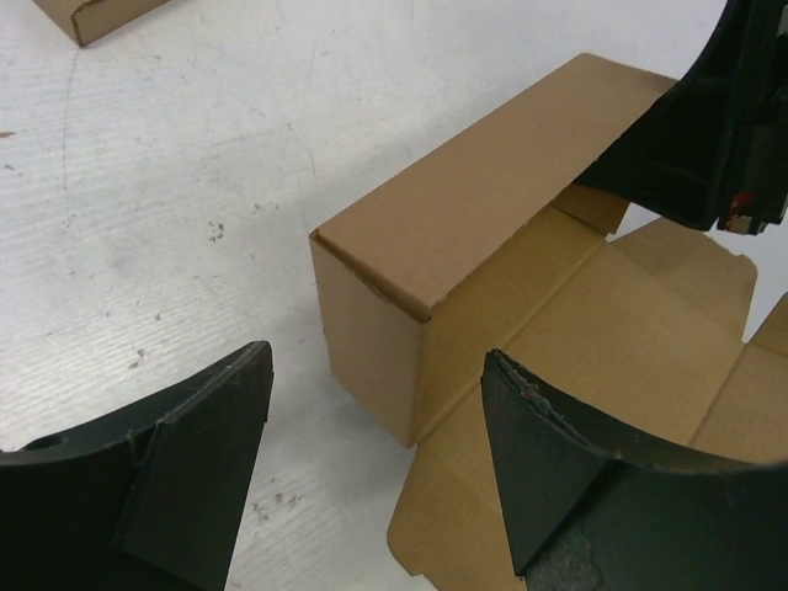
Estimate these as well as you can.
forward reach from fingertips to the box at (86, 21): 18.1 centimeters
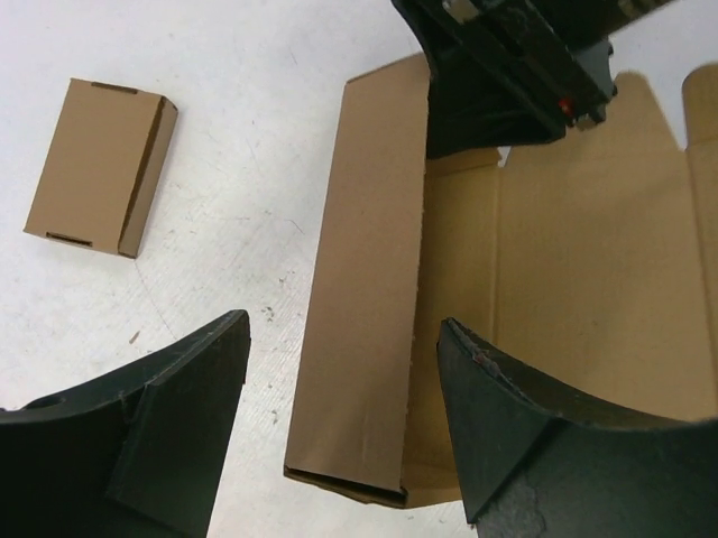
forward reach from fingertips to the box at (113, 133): 21.8 centimeters
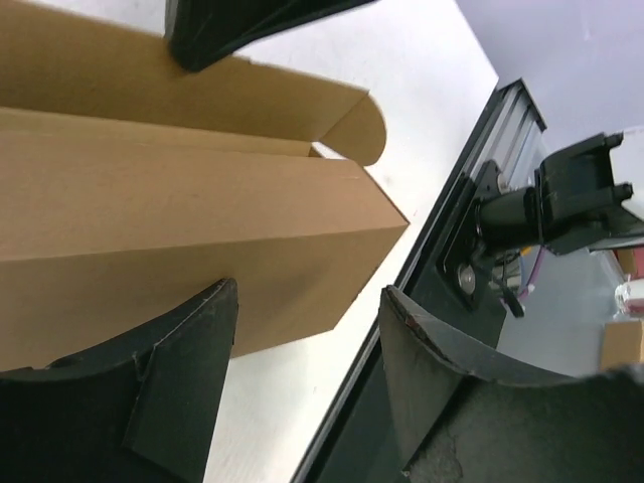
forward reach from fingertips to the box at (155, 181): 2.0 centimeters
